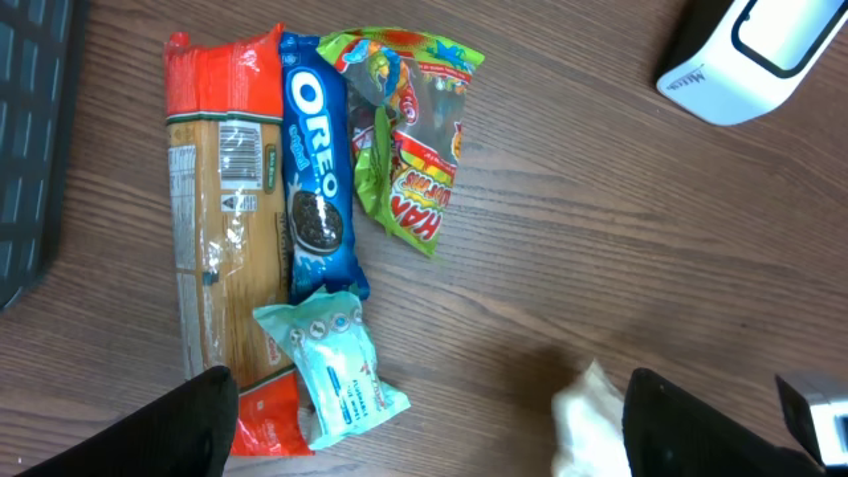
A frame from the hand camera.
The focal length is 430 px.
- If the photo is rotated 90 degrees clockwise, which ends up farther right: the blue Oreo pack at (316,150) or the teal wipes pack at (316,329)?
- The blue Oreo pack.
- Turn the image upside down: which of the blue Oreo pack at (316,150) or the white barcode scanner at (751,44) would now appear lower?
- The white barcode scanner.
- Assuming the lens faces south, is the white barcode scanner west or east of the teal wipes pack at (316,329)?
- West.
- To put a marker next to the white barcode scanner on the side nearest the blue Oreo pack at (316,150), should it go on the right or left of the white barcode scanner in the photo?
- Left.
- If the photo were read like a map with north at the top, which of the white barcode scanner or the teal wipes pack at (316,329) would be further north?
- The white barcode scanner.
